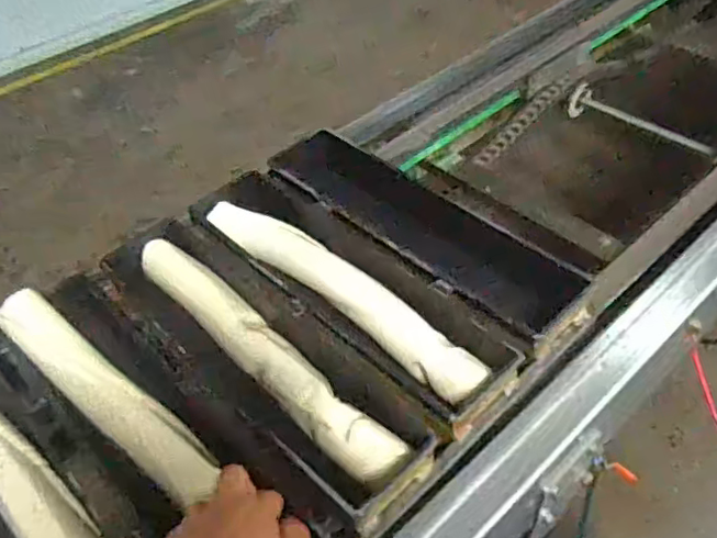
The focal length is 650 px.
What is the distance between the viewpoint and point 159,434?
0.549 m

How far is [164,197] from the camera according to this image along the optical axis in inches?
89.13

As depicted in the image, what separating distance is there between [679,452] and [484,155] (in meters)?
0.824

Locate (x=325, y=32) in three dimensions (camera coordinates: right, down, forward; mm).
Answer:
(-134, -960, 2651)

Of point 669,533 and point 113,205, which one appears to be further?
point 113,205

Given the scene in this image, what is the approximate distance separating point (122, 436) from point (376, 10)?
2453 mm

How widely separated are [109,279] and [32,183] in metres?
1.634

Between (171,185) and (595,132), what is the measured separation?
1.460 meters

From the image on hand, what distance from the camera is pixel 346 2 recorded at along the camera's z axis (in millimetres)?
2657

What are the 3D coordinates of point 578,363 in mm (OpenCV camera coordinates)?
(206, 89, 614)

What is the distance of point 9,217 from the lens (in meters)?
1.933

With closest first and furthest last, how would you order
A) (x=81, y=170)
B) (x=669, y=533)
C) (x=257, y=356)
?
(x=257, y=356)
(x=669, y=533)
(x=81, y=170)

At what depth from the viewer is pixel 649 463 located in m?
1.401

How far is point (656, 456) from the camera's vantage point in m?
1.402

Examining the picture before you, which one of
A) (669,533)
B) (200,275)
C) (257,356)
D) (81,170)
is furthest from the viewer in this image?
(81,170)

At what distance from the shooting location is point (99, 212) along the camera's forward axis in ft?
7.059

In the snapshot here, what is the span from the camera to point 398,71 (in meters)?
2.729

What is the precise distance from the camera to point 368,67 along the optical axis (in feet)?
8.888

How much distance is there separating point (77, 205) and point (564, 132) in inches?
63.85

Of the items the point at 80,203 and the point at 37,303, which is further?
the point at 80,203

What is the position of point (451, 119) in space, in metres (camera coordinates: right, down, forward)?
(0.137, -0.220, 0.962)

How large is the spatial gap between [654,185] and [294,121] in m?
1.386

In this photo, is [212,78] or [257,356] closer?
[257,356]
